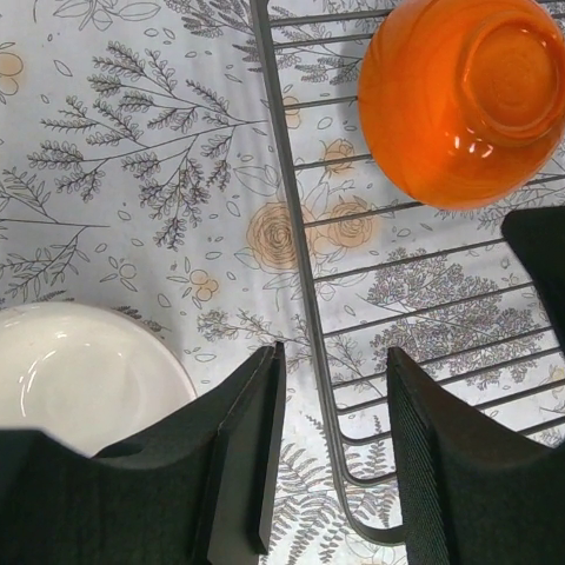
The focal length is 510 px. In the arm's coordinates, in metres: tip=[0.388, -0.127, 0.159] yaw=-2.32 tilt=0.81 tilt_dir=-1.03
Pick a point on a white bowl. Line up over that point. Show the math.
White bowl: at (55, 367)
Where the gripper would land: (264, 296)
Gap right in the picture ≈ -0.110 m
Gap up in the picture ≈ -0.034 m
Picture right, in the arm's axes = (cos(yaw), sin(yaw)) = (cos(-2.32), sin(-2.32)) = (-0.681, -0.732)
Picture up, in the arm's axes = (-sin(yaw), cos(yaw)) = (0.732, -0.681)
Move = gap right × picture right + gap up × picture up = -0.110 × (-0.681, -0.732) + (-0.034) × (0.732, -0.681) = (0.050, 0.104) m
Goal = tip + move = (0.388, -0.127) + (0.050, 0.104) = (0.438, -0.023) m
Distance to move = √(0.050² + 0.104²) = 0.115 m
Lined up before the move (within 0.02 m)? 0.115 ≥ 0.02, so no
